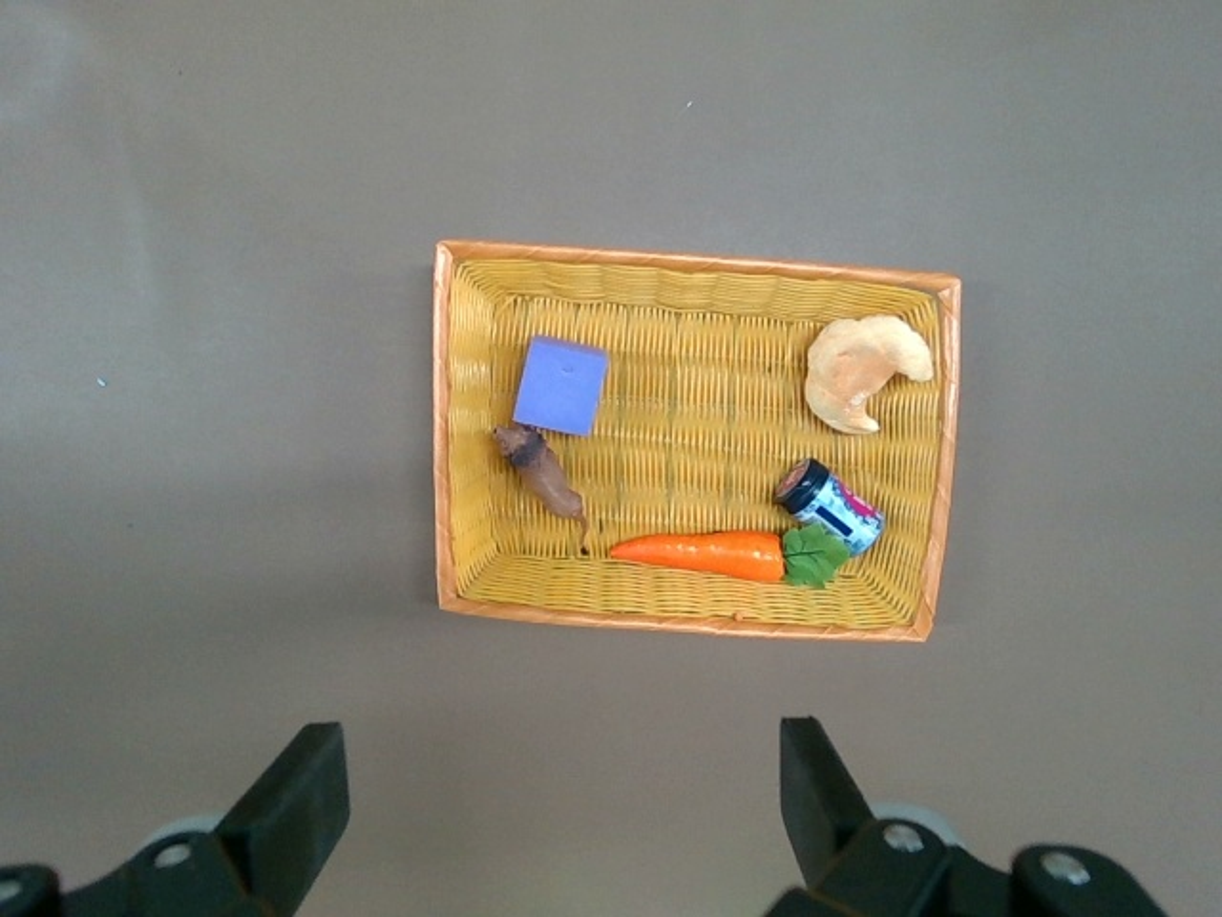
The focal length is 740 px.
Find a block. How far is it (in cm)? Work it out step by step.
Pixel: (562, 373)
Edge pixels: (551, 428), (571, 342)
Apparent size = sqrt((571 - 551)**2 + (428 - 342)**2) = 88 px
Actual size ~ 6.6 cm
Distance = focal length * actual size / apparent size = 740 * 6.6 / 88 = 55.5 cm
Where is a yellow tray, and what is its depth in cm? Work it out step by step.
Pixel: (707, 421)
Edge pixels: (435, 428), (953, 459)
Apparent size = sqrt((953 - 435)**2 + (459 - 428)**2) = 519 px
Actual size ~ 39.6 cm
Distance = focal length * actual size / apparent size = 740 * 39.6 / 519 = 56.5 cm
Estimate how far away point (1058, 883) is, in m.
0.092
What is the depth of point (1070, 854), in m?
0.096
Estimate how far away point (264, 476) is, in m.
0.631
